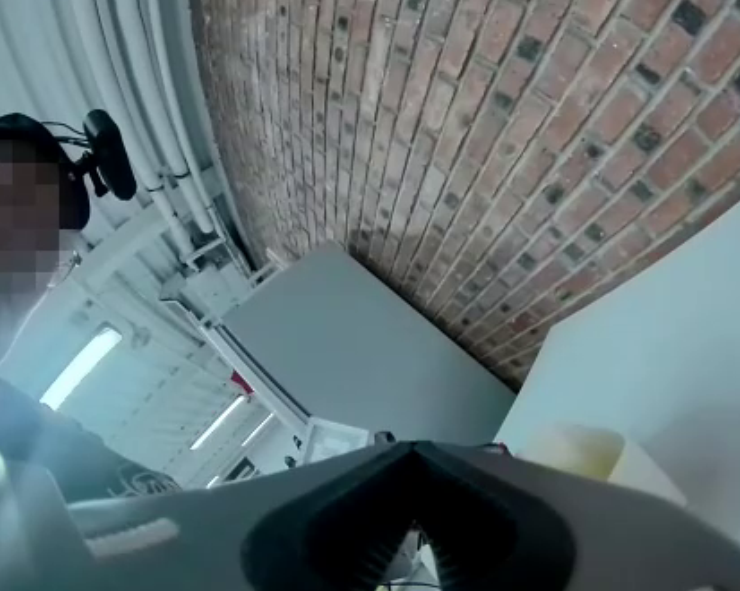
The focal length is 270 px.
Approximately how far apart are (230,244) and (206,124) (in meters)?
0.968

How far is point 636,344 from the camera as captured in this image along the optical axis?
27.3 centimetres

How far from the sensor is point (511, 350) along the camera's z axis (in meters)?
0.785

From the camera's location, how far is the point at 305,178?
993 mm

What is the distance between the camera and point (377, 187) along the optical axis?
757 mm

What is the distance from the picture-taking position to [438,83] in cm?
44.0

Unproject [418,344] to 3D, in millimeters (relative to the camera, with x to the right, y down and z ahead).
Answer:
(157, 162, 866)

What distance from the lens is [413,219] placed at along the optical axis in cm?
74.0

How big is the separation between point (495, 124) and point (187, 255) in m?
2.119

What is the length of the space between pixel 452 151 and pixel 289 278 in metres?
0.642

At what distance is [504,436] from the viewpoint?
444mm

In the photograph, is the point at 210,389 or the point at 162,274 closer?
the point at 162,274

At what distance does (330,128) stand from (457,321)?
736 millimetres

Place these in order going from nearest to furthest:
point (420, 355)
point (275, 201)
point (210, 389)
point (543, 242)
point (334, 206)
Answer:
point (543, 242)
point (420, 355)
point (334, 206)
point (275, 201)
point (210, 389)

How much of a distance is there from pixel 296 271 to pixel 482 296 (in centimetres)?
61.5

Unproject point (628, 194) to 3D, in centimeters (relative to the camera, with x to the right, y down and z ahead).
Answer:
(42.0, -17.7, 31.6)

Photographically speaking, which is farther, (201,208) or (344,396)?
(201,208)

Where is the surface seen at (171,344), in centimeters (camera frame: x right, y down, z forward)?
(-224.2, 52.4, 274.4)

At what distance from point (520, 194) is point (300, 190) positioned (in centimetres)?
87.8

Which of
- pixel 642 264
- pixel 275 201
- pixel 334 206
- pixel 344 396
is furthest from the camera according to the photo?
pixel 275 201

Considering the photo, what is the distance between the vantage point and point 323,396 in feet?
2.461

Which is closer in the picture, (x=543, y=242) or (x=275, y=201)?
(x=543, y=242)

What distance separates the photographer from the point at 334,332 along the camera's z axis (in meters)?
0.848
